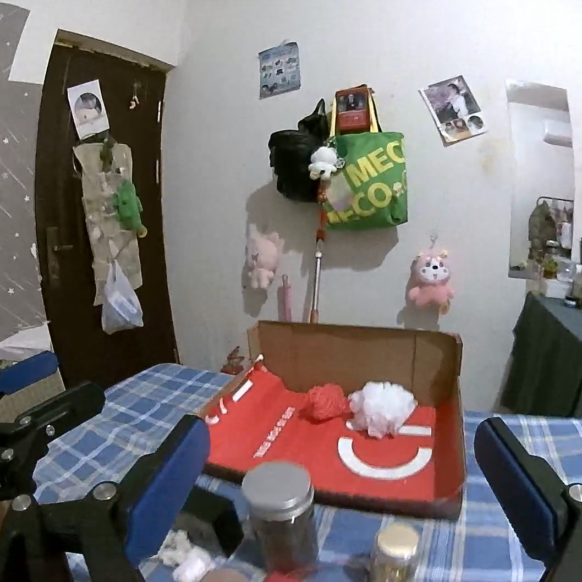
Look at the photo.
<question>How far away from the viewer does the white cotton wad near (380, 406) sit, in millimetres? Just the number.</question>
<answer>486</answer>
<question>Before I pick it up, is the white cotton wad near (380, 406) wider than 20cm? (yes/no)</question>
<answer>no</answer>
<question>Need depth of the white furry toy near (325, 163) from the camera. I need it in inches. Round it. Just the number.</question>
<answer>45</answer>
